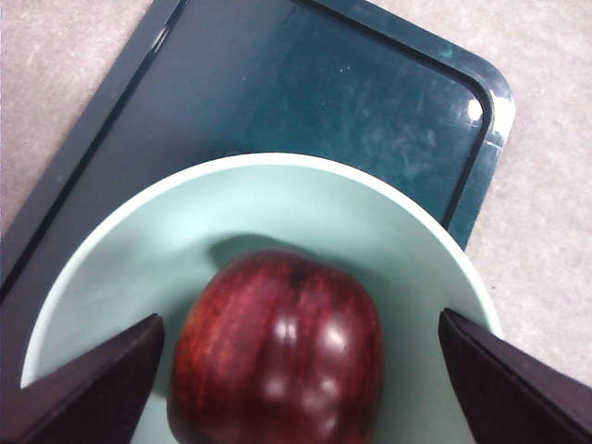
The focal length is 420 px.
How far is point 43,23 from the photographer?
182mm

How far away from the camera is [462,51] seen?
19.1cm

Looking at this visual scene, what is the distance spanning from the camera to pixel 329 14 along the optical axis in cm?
19.4

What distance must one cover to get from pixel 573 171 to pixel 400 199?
124 millimetres

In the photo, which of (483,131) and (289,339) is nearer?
(289,339)

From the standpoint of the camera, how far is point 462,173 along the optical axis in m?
0.183

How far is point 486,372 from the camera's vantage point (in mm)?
95

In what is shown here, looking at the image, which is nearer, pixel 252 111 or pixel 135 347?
pixel 135 347

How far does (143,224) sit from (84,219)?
0.203ft

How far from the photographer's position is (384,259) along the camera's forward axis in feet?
0.454

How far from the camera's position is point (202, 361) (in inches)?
4.31

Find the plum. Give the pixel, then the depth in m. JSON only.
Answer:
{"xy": [278, 351], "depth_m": 0.107}

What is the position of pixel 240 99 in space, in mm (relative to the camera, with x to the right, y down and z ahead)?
(-27, -53, 181)

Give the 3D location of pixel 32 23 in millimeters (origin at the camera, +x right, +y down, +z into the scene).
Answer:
(-117, -86, 182)

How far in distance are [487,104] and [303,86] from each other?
0.271ft

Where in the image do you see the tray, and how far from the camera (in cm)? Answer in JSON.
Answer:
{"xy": [324, 83], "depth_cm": 18.7}

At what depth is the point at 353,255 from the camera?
0.483 feet

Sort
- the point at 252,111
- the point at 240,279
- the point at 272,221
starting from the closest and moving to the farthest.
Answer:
the point at 240,279, the point at 272,221, the point at 252,111

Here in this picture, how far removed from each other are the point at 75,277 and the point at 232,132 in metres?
0.092

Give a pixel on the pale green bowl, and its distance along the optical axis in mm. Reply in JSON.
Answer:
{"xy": [278, 166], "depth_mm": 121}
